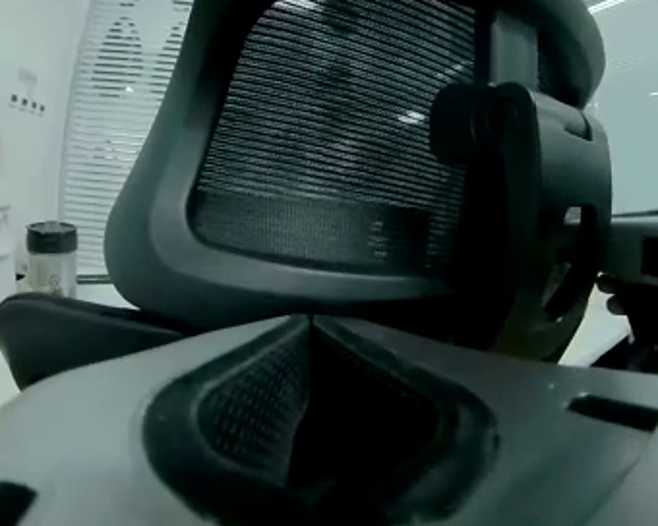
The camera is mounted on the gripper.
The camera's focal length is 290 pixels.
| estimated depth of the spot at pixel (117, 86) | 24.7 in |
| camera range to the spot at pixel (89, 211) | 27.9 in |
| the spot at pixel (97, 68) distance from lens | 23.1 in |
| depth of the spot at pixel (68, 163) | 25.2 in |
